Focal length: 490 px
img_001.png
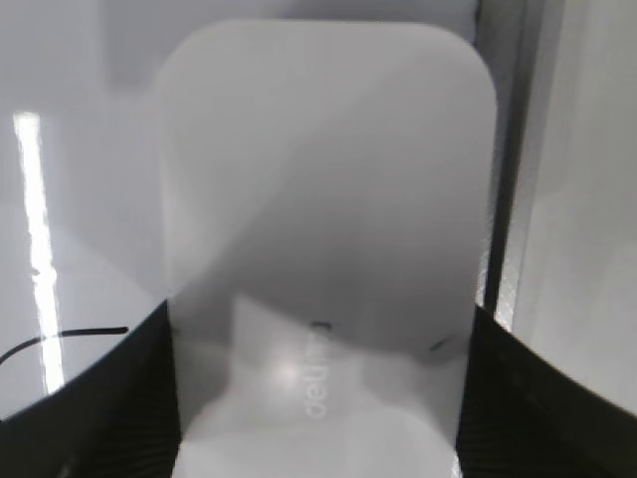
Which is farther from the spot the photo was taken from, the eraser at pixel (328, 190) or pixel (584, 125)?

Of the two, the eraser at pixel (328, 190) and pixel (584, 125), the farther is pixel (584, 125).

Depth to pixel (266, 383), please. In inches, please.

Looking through the camera, pixel (266, 383) is about 3.9 inches away.

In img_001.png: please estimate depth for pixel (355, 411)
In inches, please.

Pixel (355, 411) appears at a camera distance of 4.0 inches.

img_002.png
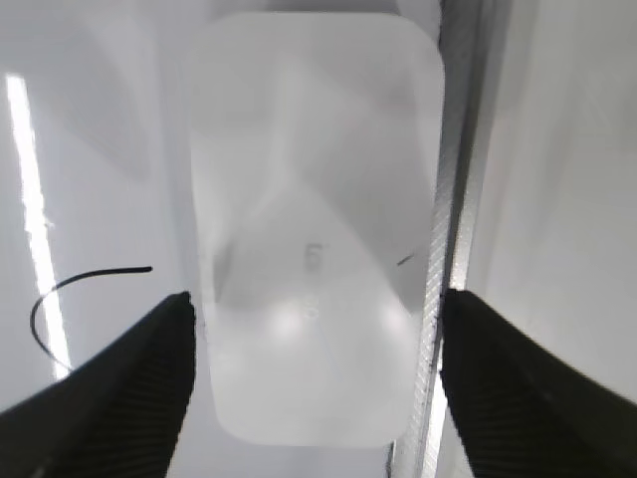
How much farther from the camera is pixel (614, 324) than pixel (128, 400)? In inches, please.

Measured from the camera, pixel (614, 324) sits behind pixel (128, 400) by 3.6 inches.

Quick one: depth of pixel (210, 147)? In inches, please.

Pixel (210, 147) is at a depth of 4.9 inches.

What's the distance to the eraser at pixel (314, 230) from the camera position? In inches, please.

The range from the camera to the eraser at pixel (314, 230) is 5.1 inches.

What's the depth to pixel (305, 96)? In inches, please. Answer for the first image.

From the lens, pixel (305, 96) is about 3.4 inches away.

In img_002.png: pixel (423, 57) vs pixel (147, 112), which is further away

Ranking pixel (423, 57) and pixel (147, 112) by depth, the farther comes out as pixel (147, 112).

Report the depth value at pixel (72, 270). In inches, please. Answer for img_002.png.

Seen from the camera, pixel (72, 270) lies at a depth of 6.8 inches.

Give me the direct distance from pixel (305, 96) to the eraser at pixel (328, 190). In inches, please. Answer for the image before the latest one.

Measured in 3D, the distance from pixel (305, 96) to the eraser at pixel (328, 190) is 0.7 inches.

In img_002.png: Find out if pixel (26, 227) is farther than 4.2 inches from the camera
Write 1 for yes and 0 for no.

1

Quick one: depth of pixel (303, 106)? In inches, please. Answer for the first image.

In camera coordinates, pixel (303, 106) has a depth of 3.4 inches.

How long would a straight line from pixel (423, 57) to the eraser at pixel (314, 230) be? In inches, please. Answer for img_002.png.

The estimated distance from the eraser at pixel (314, 230) to pixel (423, 57) is 2.0 inches.

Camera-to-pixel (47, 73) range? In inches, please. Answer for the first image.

The range from the camera to pixel (47, 73) is 4.7 inches.

